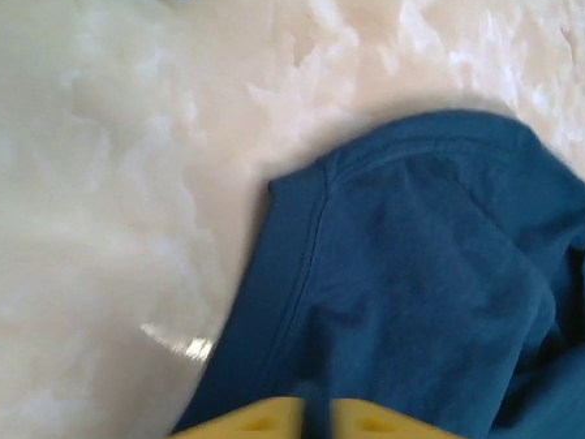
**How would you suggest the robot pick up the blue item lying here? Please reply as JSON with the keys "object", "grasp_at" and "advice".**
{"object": "dark blue cloth", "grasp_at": "the corner where the two stitched edges meet", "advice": "Pinch the corner between the fingertips, then lift slowly so the fabric doesn't slip out."}

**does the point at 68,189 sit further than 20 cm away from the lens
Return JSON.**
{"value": false}

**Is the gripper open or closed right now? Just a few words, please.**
Nearly closed, with a narrow gap

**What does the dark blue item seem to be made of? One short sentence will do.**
It seems to be made of soft woven or knitted fabric.

